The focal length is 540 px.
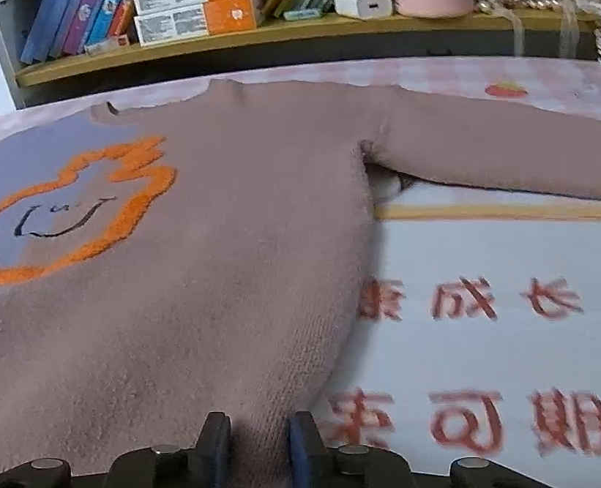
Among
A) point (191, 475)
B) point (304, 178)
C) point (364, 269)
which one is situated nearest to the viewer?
point (191, 475)

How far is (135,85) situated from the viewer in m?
0.673

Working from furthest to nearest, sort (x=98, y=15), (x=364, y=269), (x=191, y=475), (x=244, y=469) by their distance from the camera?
(x=98, y=15) > (x=364, y=269) > (x=244, y=469) > (x=191, y=475)

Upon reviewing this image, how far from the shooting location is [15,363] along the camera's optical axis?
181 millimetres

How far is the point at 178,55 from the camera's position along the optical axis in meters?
0.649

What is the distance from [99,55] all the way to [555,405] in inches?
25.75

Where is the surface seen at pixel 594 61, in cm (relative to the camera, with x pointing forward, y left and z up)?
(52.0, -32.7, 20.8)

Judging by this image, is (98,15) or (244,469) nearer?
(244,469)

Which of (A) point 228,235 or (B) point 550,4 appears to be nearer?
(A) point 228,235

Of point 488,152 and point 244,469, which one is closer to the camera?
point 244,469

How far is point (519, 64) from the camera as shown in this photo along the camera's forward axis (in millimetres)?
501

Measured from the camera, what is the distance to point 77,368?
16.8 centimetres

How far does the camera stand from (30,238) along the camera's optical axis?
0.303 meters

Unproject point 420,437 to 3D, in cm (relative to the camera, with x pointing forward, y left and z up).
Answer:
(16.3, -3.9, -6.0)

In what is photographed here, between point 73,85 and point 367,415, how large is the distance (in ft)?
2.171

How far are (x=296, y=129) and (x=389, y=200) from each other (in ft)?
0.324

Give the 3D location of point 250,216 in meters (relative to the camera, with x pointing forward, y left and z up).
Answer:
(0.278, 0.025, 0.014)

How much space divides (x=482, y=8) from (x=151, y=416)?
0.543 metres

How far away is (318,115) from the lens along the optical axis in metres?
0.372

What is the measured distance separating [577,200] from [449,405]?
0.162 m

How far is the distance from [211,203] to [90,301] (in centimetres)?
9.4

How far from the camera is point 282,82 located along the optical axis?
16.72 inches

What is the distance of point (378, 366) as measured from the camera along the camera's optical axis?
19.2 cm
